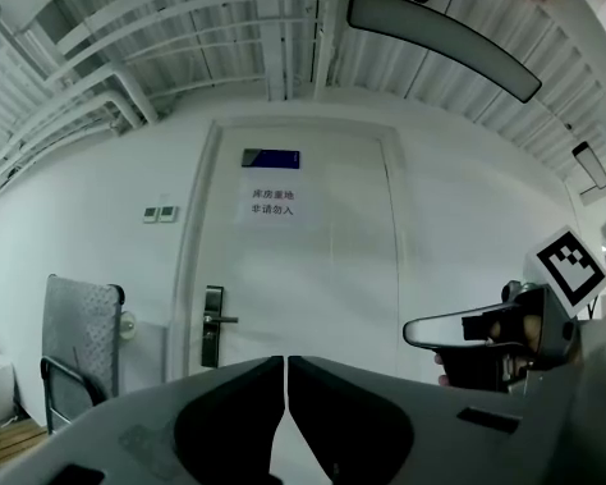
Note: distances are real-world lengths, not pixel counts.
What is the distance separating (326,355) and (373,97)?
62.72 inches

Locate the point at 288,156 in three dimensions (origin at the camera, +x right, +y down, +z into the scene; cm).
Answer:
(-6.7, -42.9, 93.3)

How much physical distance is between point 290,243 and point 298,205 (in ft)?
0.596

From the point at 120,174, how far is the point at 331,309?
1.433 m

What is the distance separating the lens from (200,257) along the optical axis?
2.427ft

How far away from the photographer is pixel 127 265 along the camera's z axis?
0.725 metres

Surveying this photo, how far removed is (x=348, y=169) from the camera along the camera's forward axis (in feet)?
3.111

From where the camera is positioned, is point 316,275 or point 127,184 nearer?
point 316,275

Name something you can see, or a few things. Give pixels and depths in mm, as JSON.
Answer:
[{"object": "white sign", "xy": [271, 202], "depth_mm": 845}]

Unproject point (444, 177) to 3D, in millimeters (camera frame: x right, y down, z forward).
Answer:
(835, -395, 1012)

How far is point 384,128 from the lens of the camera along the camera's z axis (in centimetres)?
108.0

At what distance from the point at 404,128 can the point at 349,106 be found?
0.372 metres

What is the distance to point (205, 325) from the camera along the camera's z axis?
0.651m

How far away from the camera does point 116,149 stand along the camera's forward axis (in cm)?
94.7

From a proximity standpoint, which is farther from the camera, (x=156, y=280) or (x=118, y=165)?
(x=118, y=165)

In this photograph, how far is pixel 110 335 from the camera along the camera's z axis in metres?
0.459

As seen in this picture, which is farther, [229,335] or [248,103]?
[248,103]

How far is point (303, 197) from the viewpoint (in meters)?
0.870
